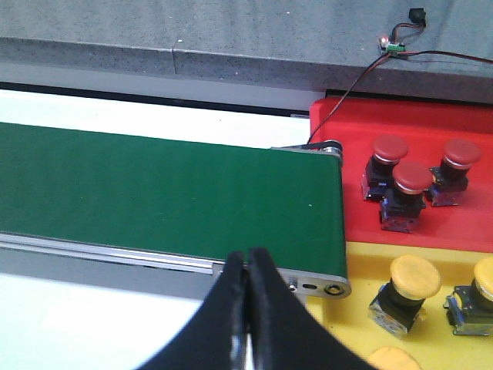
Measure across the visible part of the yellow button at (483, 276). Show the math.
Real size ≈ 2.8 cm
Endpoints: (483, 259), (483, 295)
Size in pixels = 295 - 259 = 36 px
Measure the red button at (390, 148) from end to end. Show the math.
Real size ≈ 3.5 cm
Endpoints: (373, 146), (407, 150)
Size in pixels = √((407 - 373)² + (150 - 146)²) = 34 px
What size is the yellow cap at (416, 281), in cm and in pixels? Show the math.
Real size ≈ 3.4 cm
Endpoints: (408, 255), (422, 298)
Size in pixels = √((422 - 408)² + (298 - 255)²) = 45 px
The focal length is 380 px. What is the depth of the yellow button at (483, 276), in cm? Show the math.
Depth = focal length · real size / size in pixels = 380 · 2.8 / 36 = 29.6 cm
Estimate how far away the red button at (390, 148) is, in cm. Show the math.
Depth = focal length · real size / size in pixels = 380 · 3.5 / 34 = 39.1 cm
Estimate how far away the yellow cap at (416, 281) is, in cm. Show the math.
Depth = focal length · real size / size in pixels = 380 · 3.4 / 45 = 28.7 cm
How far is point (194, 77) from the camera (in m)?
0.552
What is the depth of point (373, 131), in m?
0.549
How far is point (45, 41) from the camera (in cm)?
54.1
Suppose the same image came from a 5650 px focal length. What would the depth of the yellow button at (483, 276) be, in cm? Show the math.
Depth = focal length · real size / size in pixels = 5650 · 2.8 / 36 = 439.4 cm
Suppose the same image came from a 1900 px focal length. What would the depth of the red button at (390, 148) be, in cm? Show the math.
Depth = focal length · real size / size in pixels = 1900 · 3.5 / 34 = 195.6 cm
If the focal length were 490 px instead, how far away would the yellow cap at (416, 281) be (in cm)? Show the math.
Depth = focal length · real size / size in pixels = 490 · 3.4 / 45 = 37.0 cm
